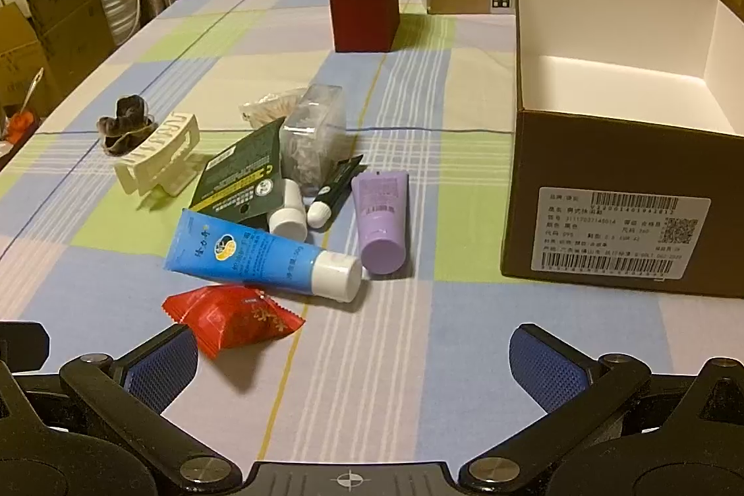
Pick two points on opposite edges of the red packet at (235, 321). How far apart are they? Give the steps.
Physical size ≈ 3.6 cm
Opposite edges: (224, 284), (243, 346)
Size in pixels = √((243 − 224)² + (346 − 284)²) = 65 px
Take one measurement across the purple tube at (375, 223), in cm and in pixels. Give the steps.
Physical size ≈ 3.3 cm
Opposite edges: (356, 223), (408, 223)
Size in pixels = 408 − 356 = 52 px
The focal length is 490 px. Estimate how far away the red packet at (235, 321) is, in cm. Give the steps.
Depth = focal length × physical size ÷ size in pixels = 490 × 3.6 ÷ 65 = 27.1 cm
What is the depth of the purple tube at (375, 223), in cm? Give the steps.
Depth = focal length × physical size ÷ size in pixels = 490 × 3.3 ÷ 52 = 31.1 cm
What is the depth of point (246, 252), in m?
0.309
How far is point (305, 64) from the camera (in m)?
0.561
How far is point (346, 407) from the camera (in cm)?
24.4
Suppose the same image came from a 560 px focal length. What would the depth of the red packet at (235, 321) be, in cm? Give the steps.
Depth = focal length × physical size ÷ size in pixels = 560 × 3.6 ÷ 65 = 31.0 cm
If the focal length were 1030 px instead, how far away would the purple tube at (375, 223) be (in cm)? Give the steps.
Depth = focal length × physical size ÷ size in pixels = 1030 × 3.3 ÷ 52 = 65.4 cm
